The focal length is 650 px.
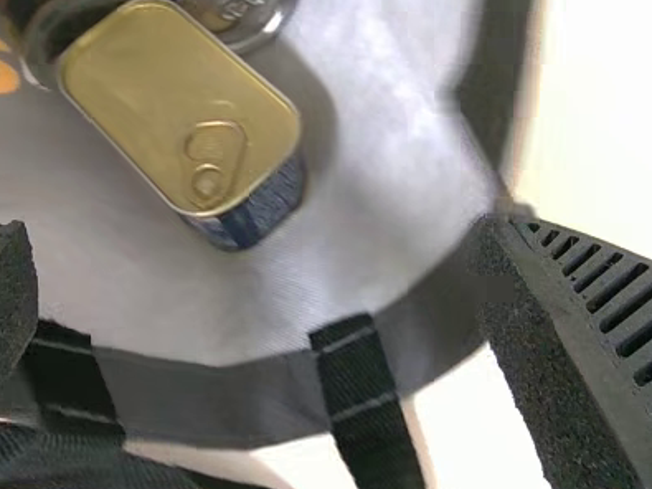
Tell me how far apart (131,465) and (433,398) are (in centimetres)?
10.7

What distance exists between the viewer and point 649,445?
0.067 meters

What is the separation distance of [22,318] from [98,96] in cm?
14.9

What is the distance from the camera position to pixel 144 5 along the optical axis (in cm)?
24.8

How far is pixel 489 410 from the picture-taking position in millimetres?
233

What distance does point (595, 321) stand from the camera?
0.086 metres

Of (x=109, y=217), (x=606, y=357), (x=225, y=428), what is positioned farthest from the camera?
(x=109, y=217)

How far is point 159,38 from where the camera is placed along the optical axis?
0.243 meters

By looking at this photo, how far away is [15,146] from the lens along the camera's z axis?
0.844 feet

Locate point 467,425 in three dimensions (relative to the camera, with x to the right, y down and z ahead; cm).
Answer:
(4.9, 6.2, 23.2)

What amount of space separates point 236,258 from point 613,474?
20.0 cm

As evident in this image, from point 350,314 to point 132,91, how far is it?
0.381ft

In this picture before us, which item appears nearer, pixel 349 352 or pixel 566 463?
pixel 566 463

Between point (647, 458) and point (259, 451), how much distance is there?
0.185 m

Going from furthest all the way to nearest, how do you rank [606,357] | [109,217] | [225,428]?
[109,217]
[225,428]
[606,357]

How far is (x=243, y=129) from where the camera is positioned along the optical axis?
227 millimetres

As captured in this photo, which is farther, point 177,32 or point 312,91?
point 312,91

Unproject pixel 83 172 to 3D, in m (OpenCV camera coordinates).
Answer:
(-0.099, -0.029, 0.261)

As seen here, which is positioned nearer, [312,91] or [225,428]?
[225,428]

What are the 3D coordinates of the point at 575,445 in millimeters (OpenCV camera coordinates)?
(29, 24, 79)

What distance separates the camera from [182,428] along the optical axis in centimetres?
22.6

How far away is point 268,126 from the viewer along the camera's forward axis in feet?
0.743
